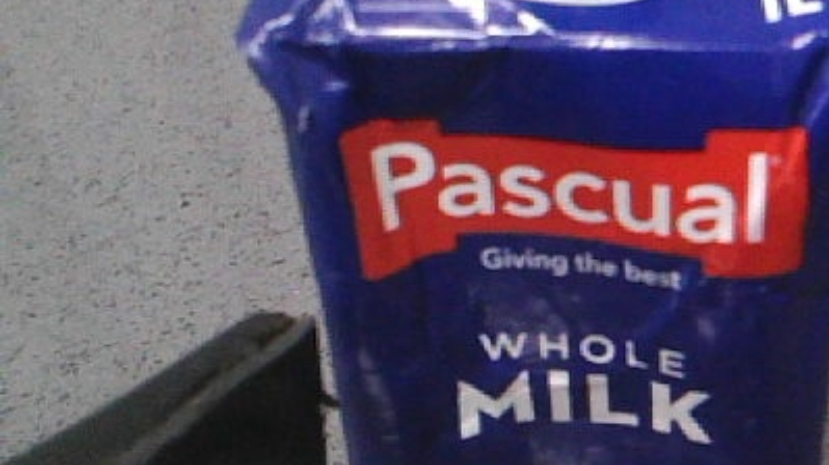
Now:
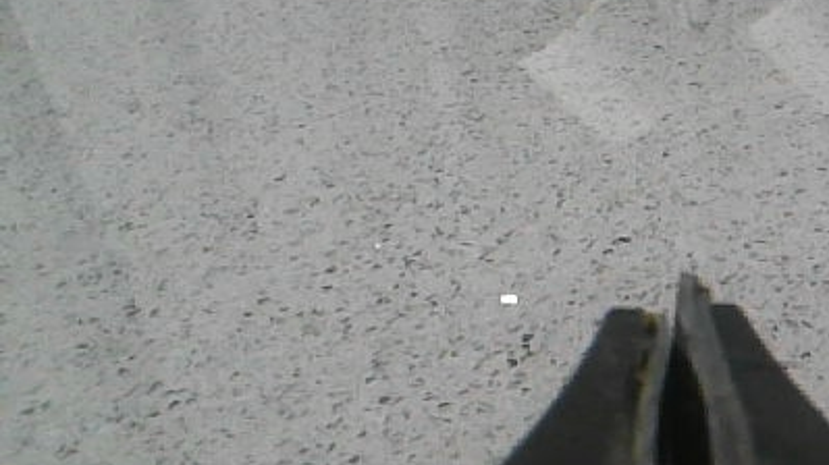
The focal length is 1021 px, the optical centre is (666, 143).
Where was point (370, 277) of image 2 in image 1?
out of view
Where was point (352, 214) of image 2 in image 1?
out of view
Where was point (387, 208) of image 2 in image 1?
out of view
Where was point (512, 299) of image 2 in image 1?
out of view
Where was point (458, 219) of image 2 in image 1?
out of view
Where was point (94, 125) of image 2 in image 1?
out of view
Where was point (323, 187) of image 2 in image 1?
out of view
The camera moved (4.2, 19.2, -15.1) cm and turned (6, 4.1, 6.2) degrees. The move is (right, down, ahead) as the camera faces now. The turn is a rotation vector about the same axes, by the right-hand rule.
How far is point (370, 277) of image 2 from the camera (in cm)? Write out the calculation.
In image 1: out of view, so can't triangulate
Estimated depth ≈ 25.1 cm
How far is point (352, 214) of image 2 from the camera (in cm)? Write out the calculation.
In image 1: out of view, so can't triangulate
Estimated depth ≈ 27.7 cm
